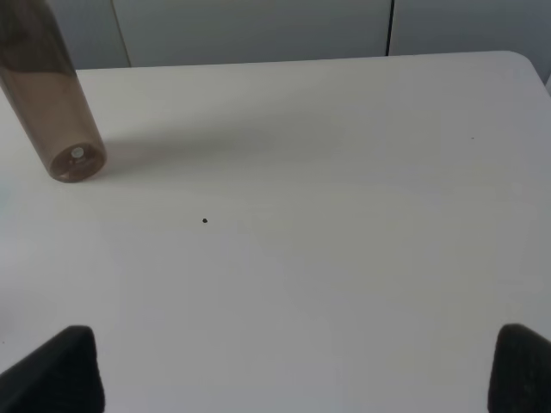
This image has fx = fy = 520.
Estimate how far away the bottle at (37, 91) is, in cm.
44.1
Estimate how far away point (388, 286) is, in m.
0.431
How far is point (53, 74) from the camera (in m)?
0.448
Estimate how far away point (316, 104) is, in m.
0.614
